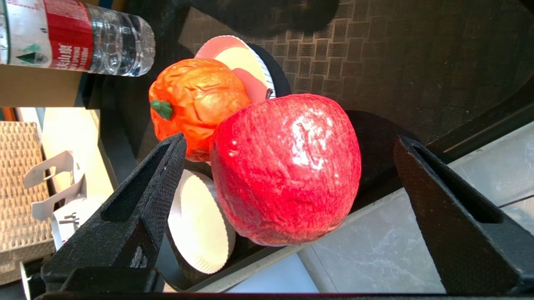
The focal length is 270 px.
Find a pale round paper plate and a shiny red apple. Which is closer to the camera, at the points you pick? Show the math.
Pale round paper plate: at (225, 48), depth ≈ 21.0 cm
Shiny red apple: at (286, 159), depth ≈ 11.3 cm
Compare the depths: 11.3 < 21.0
Answer: shiny red apple
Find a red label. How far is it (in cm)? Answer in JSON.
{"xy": [67, 13], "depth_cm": 23.4}
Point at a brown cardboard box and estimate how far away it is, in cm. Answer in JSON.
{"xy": [36, 88], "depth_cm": 37.2}
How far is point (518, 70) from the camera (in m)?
0.110
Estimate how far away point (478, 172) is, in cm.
80.2
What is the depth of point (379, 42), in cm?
14.4
